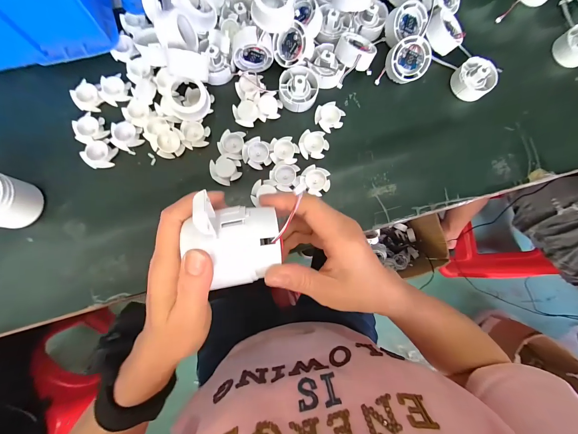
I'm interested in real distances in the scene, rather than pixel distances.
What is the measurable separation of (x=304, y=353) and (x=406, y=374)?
0.341 ft

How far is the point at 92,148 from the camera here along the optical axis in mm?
332

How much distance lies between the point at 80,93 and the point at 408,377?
1.647 ft

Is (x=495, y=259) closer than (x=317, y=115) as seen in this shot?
No

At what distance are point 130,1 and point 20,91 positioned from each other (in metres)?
0.195

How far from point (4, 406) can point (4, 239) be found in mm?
339

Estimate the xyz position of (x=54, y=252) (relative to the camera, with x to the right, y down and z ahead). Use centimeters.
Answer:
(-29.4, 4.5, 31.9)

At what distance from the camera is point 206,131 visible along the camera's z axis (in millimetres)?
346

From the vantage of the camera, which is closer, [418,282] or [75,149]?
[75,149]

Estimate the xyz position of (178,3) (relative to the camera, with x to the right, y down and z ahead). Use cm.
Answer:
(-13.9, -27.0, 32.2)

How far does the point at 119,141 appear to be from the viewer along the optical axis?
341 mm

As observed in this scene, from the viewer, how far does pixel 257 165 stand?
1.129ft

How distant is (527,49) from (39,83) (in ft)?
2.417

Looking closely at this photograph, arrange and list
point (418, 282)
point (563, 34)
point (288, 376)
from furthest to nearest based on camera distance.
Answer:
point (418, 282) > point (563, 34) > point (288, 376)

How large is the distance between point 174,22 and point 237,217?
0.283m

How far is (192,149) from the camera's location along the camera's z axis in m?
0.350

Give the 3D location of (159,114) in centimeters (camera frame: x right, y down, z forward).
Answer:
(-17.6, -14.0, 34.6)

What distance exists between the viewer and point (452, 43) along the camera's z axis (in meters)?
0.364

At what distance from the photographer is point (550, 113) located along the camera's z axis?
397mm

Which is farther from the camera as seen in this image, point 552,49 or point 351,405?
point 552,49

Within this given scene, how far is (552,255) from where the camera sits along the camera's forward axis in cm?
62.2

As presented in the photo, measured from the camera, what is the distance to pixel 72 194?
1.095 feet

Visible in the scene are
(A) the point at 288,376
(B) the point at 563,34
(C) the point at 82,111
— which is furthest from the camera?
(B) the point at 563,34
